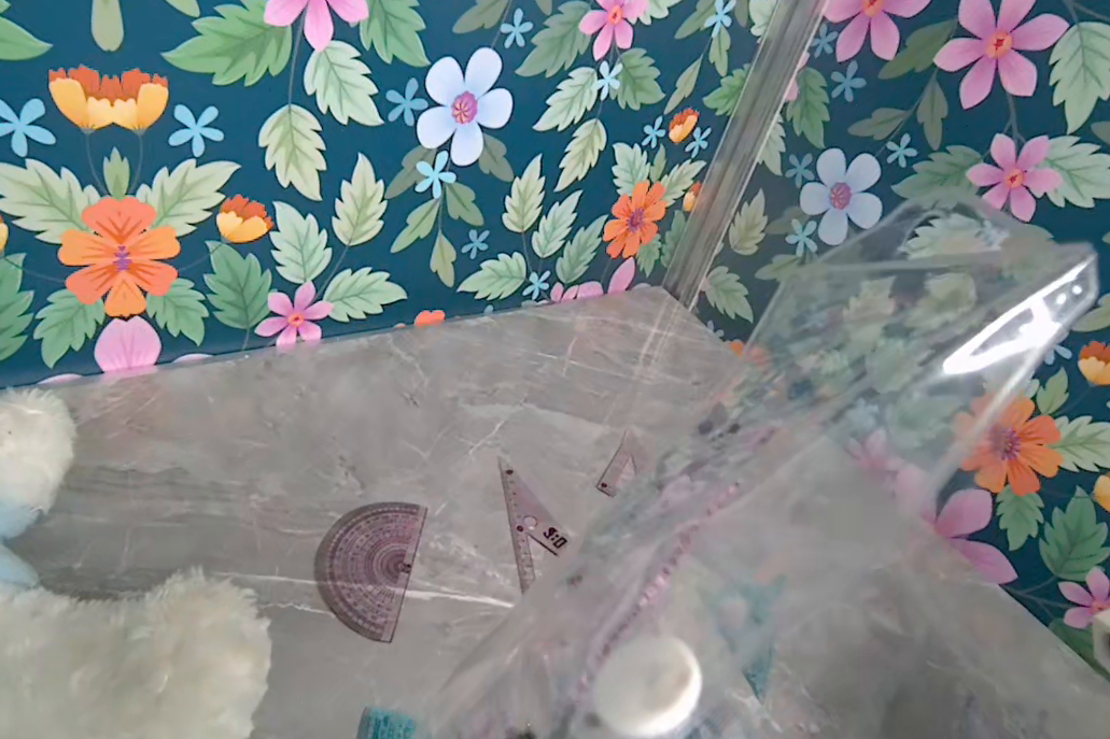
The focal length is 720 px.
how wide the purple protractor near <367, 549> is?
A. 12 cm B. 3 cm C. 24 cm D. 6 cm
D
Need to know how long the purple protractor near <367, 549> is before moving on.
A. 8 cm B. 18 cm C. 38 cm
A
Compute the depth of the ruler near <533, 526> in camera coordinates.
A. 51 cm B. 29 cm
A
